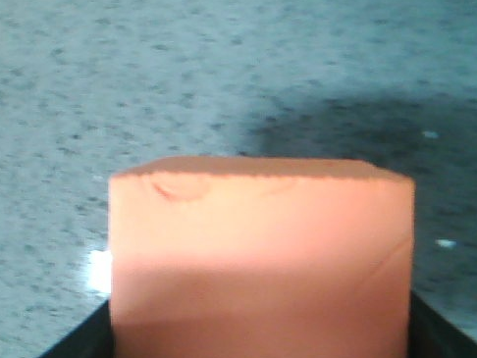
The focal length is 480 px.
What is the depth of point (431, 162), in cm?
15.9
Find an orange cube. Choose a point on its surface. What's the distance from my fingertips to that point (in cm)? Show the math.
Where the fingertips would meet: pixel (266, 318), depth ≈ 11.7 cm
Orange cube: pixel (258, 297), depth ≈ 8.2 cm
Ahead = object depth - fingertip depth = 8.2 - 11.7 = -3.5 cm
Right of the fingertips ≈ -0.2 cm
Down from the fingertips ≈ -1.3 cm
Total distance = √(ahead² + right² + down²) = √((-3.5)² + (-0.2)² + (-1.3)²) = 3.7 cm
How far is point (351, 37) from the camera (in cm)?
16.4
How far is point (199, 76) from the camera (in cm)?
17.4
